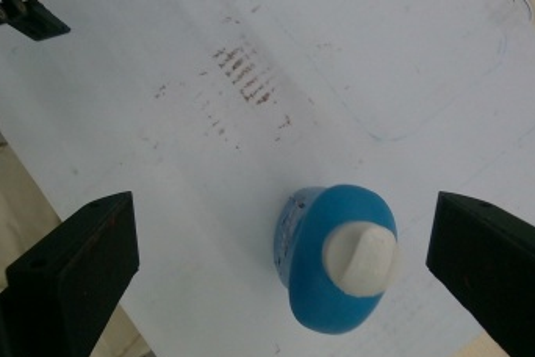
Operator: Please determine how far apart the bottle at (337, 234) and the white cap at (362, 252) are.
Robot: about 14 mm
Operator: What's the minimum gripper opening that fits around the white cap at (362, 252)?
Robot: about 32 mm
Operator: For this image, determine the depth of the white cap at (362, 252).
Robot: about 149 mm
